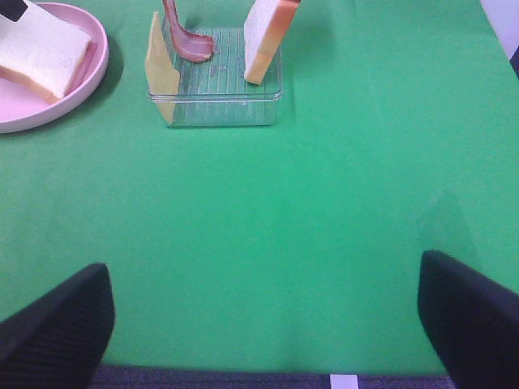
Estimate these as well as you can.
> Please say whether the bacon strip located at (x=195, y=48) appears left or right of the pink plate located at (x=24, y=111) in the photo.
Right
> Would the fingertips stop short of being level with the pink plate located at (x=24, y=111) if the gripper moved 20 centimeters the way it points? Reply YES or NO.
YES
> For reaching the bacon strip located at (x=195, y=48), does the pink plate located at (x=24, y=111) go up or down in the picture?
Up
